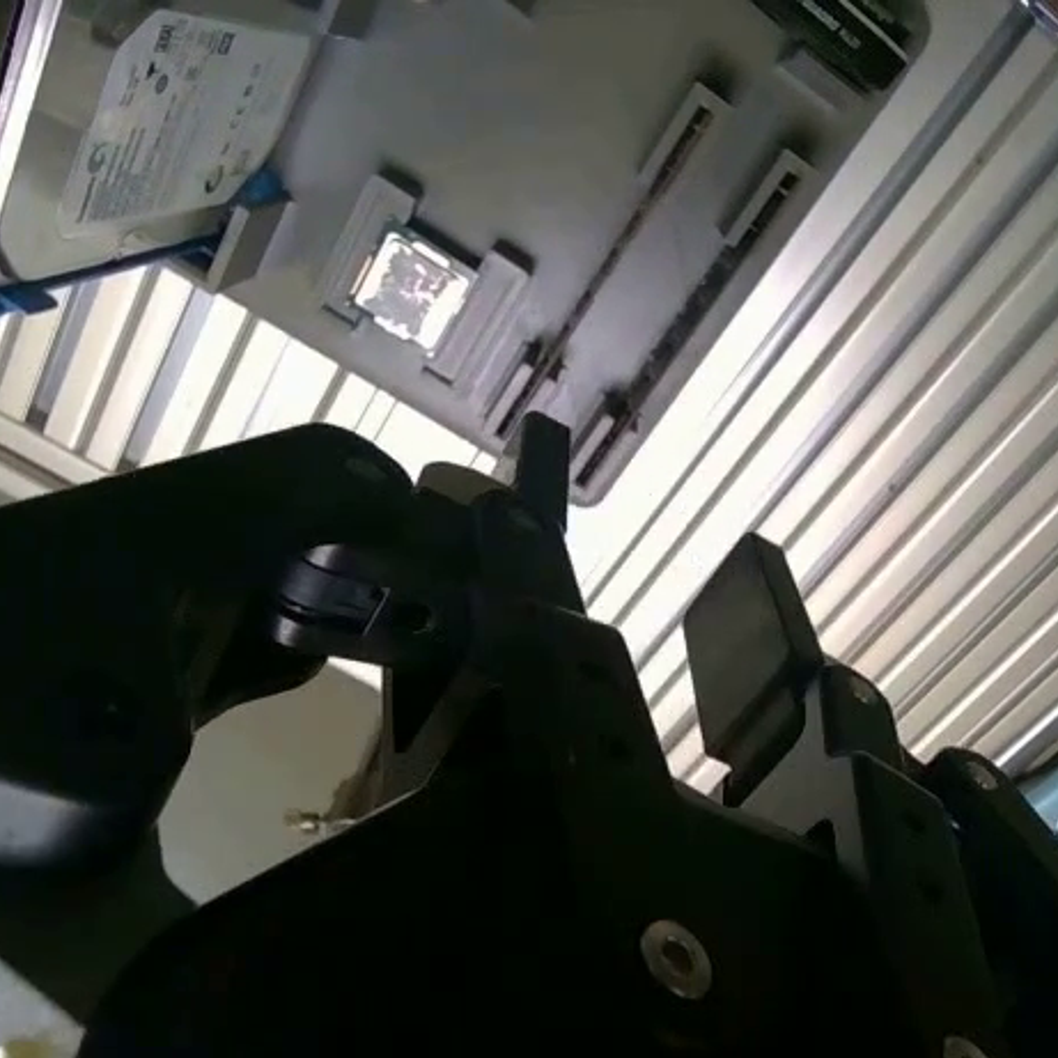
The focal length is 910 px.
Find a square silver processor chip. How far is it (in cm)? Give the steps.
Position in the image: (411, 288)
Edges: (368, 263), (454, 315)
Span in the image = √((454 - 368)² + (315 - 263)²) = 100 px
Physical span ≈ 3.5 cm
Depth = focal length × physical span / span in the image = 910 × 3.5 / 100 = 31.9 cm
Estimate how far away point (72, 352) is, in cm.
36.4
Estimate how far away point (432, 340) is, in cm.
33.7
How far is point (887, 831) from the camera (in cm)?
8.6
